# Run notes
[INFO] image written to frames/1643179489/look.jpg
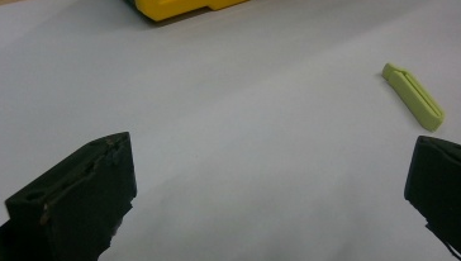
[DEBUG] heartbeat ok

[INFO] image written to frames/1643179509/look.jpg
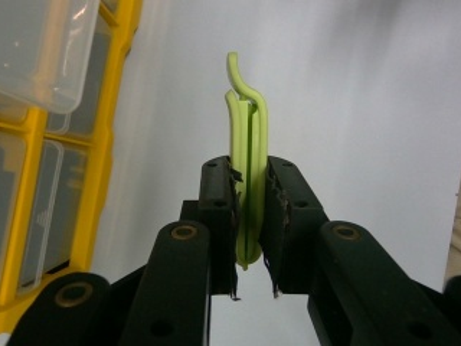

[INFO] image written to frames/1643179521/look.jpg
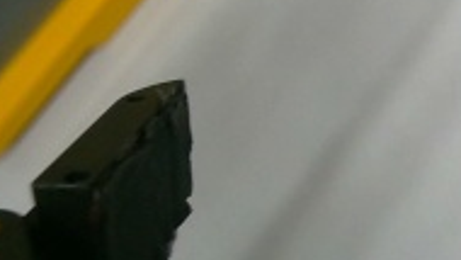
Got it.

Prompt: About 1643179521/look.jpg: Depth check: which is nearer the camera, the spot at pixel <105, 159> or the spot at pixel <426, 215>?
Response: Pretty sure it's the spot at pixel <105, 159>.

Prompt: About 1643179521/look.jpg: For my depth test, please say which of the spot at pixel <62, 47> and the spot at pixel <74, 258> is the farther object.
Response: It's the spot at pixel <62, 47>.

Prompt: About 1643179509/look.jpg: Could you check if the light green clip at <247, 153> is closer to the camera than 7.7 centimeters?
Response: Nope

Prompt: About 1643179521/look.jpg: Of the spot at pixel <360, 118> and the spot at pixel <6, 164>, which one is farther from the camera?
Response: I'd go with the spot at pixel <6, 164>.

